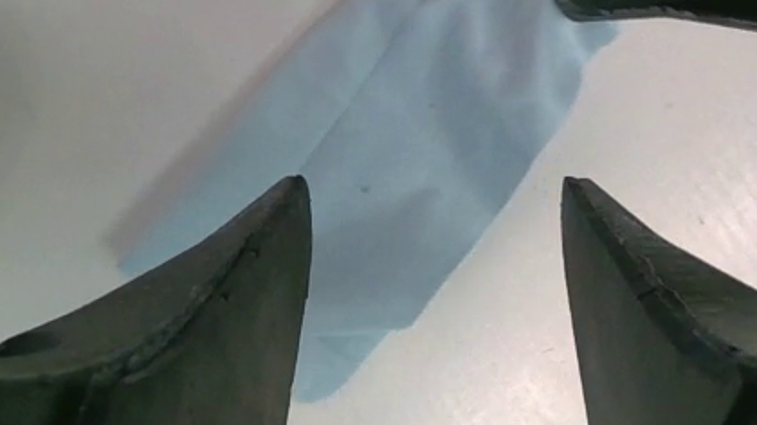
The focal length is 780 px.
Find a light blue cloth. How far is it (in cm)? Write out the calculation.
Pixel: (410, 105)
Opposite edges: (282, 63), (488, 224)
Apparent span = sqrt((488 - 282)^2 + (224 - 63)^2) = 261 px
Physical span: about 6.9 cm
Depth = focal length * physical span / apparent span = 780 * 6.9 / 261 = 20.6 cm
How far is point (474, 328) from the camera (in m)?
0.207
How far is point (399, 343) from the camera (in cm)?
20.5
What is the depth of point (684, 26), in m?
0.215
